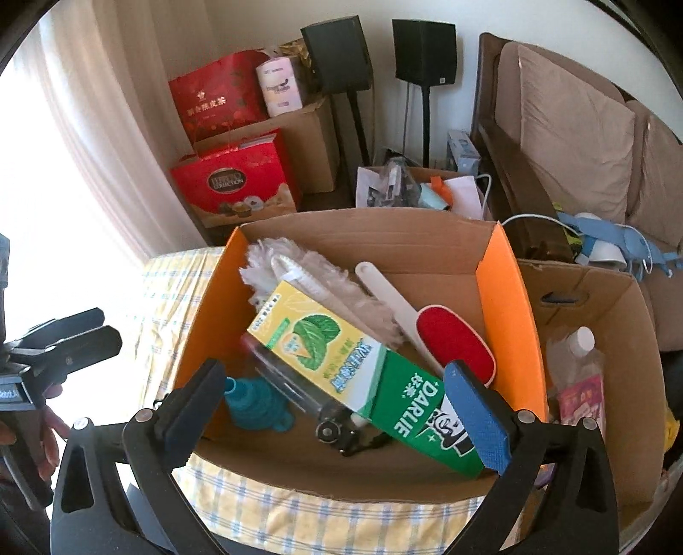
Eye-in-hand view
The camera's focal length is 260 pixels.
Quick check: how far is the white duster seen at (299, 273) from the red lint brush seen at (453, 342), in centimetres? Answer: 16.7 centimetres.
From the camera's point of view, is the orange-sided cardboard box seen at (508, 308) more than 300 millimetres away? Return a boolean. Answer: False
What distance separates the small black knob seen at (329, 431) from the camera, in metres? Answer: 0.219 metres.
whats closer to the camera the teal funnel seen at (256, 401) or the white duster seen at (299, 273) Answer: The teal funnel.
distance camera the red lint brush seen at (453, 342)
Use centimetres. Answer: 23.6 centimetres.
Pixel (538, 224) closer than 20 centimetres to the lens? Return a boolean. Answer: False
